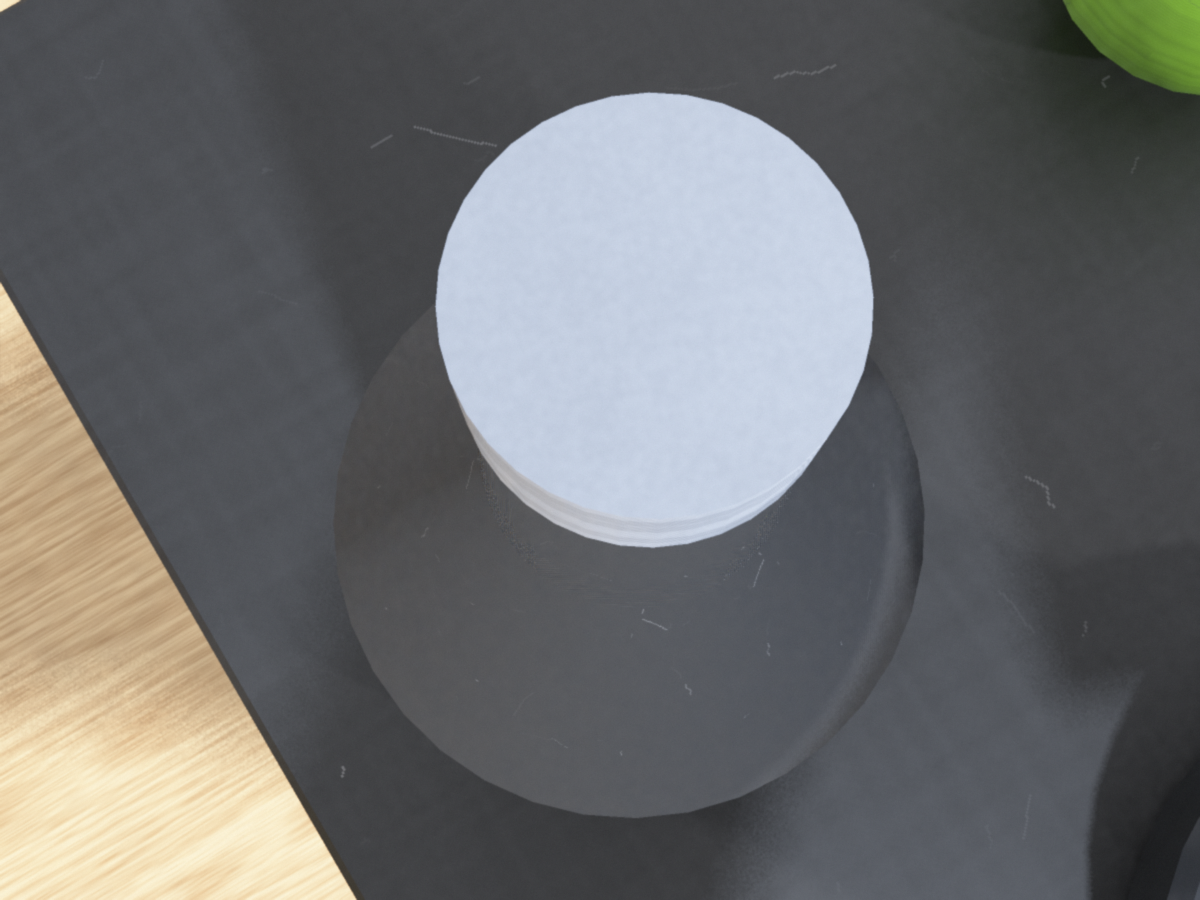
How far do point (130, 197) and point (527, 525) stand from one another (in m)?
0.305

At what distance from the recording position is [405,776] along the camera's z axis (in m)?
0.421

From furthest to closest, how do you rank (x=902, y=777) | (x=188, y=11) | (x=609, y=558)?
(x=188, y=11) > (x=902, y=777) > (x=609, y=558)

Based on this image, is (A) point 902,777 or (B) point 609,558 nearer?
(B) point 609,558

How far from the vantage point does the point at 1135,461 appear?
0.433 m

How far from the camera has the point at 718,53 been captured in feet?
1.472

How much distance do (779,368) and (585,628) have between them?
0.072m

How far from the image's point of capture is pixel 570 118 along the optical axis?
13.2 centimetres

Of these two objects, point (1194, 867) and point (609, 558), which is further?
point (1194, 867)

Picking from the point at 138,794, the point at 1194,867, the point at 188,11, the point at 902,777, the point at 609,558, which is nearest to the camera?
the point at 609,558

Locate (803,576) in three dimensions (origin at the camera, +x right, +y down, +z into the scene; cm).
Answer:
(2.2, 1.4, 20.4)

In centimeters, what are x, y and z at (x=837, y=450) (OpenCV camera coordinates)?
(2.6, 0.0, 20.9)

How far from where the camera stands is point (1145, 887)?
1.324ft

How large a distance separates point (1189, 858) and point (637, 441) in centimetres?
29.6

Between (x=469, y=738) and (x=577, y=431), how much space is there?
11.0 cm

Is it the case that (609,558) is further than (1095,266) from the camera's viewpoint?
No

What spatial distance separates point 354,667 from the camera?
0.425m

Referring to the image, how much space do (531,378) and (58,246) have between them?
338mm

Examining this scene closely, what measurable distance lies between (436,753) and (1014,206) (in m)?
0.184

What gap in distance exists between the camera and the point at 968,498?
0.431 meters

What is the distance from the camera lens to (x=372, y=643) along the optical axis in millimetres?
237

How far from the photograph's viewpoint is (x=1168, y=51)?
0.404 meters

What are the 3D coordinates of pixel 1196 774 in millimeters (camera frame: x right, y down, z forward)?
(129, 70, 410)
